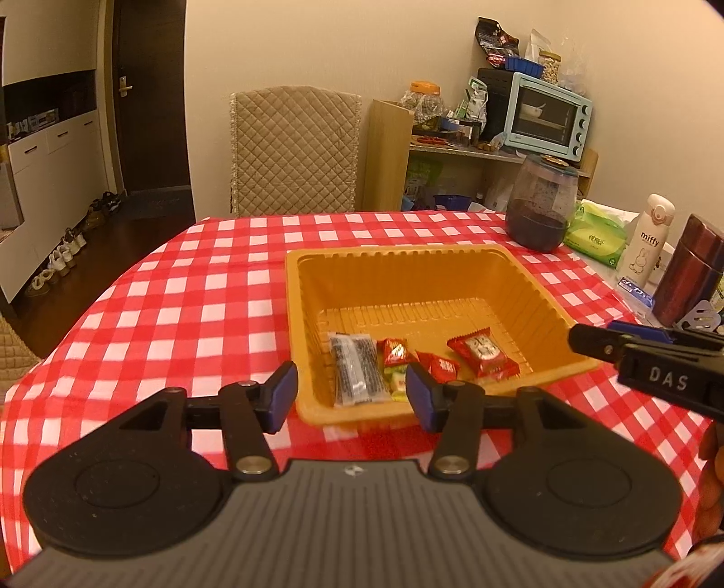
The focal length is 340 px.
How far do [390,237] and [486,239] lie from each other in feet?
0.600

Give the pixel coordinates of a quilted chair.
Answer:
(294, 149)

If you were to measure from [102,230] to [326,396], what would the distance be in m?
2.693

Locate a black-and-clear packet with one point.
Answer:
(354, 372)

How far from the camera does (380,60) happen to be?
1131mm

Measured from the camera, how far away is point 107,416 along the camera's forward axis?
0.232 metres

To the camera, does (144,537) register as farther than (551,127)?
No

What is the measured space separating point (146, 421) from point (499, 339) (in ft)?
1.231

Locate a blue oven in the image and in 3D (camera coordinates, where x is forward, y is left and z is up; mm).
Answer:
[548, 118], at (1101, -809, 693)

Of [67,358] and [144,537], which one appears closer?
[144,537]

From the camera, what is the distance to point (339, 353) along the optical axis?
305mm

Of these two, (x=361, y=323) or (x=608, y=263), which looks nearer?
(x=361, y=323)

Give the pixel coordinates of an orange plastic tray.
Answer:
[408,258]

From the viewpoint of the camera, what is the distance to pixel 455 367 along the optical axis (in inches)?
11.65

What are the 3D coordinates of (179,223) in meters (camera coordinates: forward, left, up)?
(2.199, 1.262, 0.453)

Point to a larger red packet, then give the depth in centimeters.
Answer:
[483,353], 30.7 centimeters

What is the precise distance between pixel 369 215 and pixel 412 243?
0.115m

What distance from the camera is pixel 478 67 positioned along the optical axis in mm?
1196

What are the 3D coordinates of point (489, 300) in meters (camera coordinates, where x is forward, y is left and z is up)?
(0.416, -0.179, -0.019)

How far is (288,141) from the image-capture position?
1.046 m

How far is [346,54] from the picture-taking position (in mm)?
1095

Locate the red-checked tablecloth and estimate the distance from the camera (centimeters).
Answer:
[180,297], 38.4 centimeters

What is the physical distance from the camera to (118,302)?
36.4 centimetres
